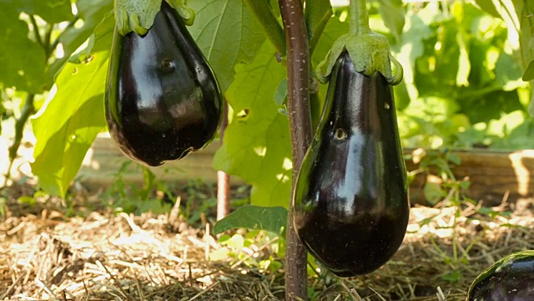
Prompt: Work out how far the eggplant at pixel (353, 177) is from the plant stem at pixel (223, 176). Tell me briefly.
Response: approx 485mm

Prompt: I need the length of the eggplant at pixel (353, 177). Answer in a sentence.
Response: It measures roughly 153mm.

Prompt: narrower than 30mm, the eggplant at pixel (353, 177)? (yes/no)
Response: No

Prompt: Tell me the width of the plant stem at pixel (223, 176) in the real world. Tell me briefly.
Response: 14mm wide.

